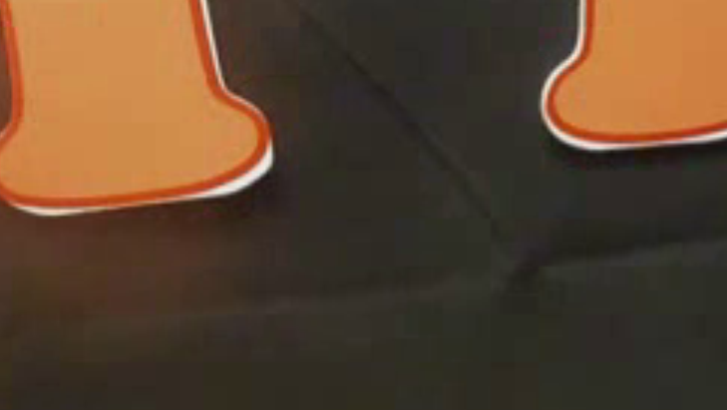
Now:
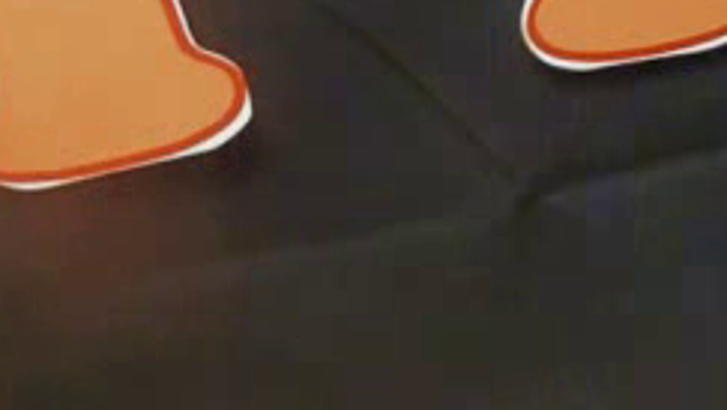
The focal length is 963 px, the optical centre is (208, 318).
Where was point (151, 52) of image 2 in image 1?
[180, 90]
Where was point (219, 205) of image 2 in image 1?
[228, 246]
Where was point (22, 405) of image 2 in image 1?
out of view
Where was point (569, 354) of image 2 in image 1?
out of view
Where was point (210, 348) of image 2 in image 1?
[200, 386]
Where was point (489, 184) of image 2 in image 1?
[491, 248]
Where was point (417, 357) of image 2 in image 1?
out of view
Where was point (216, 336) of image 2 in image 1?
[208, 375]
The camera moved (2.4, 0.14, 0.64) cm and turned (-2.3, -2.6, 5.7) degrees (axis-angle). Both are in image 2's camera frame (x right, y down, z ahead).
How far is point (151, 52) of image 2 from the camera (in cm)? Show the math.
In image 1: (180, 90)
Lens distortion: too large to triangulate
Depth ≈ 48.9 cm
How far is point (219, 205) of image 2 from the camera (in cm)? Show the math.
In image 1: (228, 246)
Lens distortion: too large to triangulate
Depth ≈ 53.4 cm
